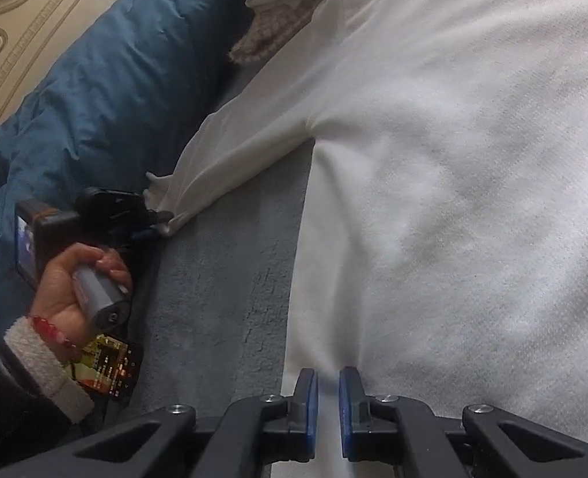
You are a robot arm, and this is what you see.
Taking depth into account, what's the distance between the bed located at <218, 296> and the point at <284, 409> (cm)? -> 20.1
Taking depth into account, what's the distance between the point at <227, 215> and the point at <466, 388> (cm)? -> 26.2
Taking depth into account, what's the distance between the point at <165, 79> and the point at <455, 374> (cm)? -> 54.5
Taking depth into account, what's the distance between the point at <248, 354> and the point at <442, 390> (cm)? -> 13.2
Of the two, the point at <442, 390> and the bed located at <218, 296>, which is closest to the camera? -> point at <442, 390>
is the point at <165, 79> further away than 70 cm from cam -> no
